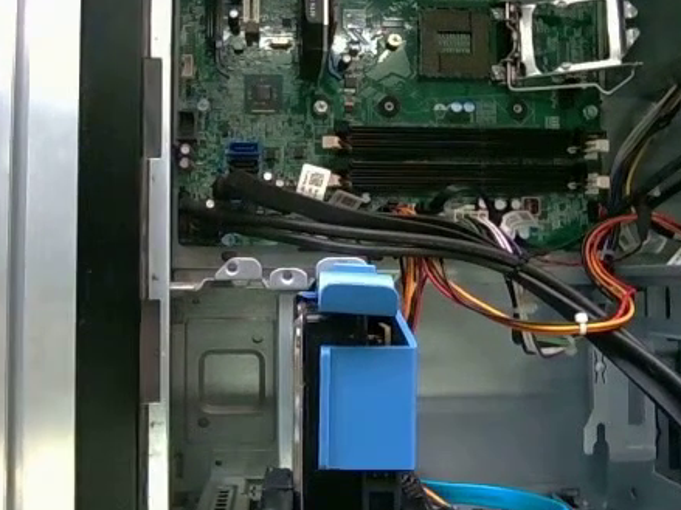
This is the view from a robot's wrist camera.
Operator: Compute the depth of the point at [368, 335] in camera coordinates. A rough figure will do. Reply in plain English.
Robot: The z-distance from the camera to the point at [368, 335] is 13 centimeters.
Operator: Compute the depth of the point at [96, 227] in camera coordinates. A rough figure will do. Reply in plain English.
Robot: The z-distance from the camera to the point at [96, 227] is 18 centimeters.
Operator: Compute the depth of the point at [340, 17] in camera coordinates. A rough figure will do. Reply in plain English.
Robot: The z-distance from the camera to the point at [340, 17] is 35 centimeters.
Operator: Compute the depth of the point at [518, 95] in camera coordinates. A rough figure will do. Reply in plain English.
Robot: The z-distance from the camera to the point at [518, 95] is 36 centimeters.
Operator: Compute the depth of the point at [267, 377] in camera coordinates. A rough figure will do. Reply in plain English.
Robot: The z-distance from the camera to the point at [267, 377] is 35 centimeters.
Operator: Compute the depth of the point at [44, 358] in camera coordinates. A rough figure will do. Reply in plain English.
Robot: The z-distance from the camera to the point at [44, 358] is 34 centimeters.
